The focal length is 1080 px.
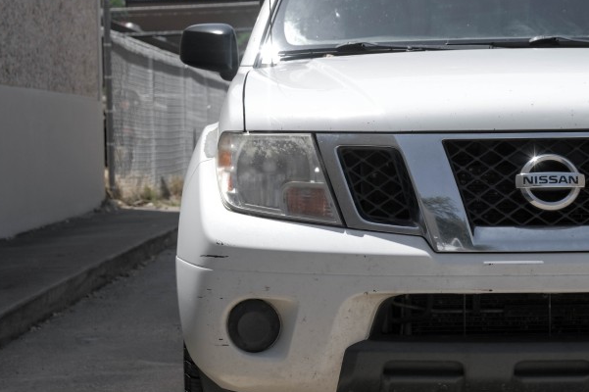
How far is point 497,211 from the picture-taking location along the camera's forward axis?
3.08 metres

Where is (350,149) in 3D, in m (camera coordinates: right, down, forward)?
(0.16, -0.13, 3.13)

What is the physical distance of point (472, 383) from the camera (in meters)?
2.98

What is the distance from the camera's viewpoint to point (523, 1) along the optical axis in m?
4.46

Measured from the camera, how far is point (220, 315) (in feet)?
10.1

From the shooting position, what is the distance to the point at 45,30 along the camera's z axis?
1110 centimetres

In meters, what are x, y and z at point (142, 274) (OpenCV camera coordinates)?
(-1.21, 0.63, 8.62)

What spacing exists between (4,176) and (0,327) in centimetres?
412

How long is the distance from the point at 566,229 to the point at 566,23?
5.27 ft

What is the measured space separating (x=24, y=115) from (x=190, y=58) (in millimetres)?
6201

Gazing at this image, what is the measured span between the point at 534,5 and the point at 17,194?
6.71 m

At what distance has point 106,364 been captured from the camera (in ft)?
18.1

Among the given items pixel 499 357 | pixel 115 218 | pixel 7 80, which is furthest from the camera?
pixel 115 218

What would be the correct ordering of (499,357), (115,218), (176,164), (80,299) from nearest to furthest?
(499,357), (80,299), (115,218), (176,164)

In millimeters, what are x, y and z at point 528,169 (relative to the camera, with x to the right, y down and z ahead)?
(660, -76, 3049)

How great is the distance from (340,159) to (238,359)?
64 centimetres

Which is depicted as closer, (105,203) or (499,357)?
(499,357)

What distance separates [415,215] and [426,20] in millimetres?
1523

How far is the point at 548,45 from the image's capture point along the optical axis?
4.00m

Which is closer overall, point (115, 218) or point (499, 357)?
point (499, 357)

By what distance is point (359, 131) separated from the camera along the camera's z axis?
3.11 metres

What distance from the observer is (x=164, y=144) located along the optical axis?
1612 cm

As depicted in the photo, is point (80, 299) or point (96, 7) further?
point (96, 7)
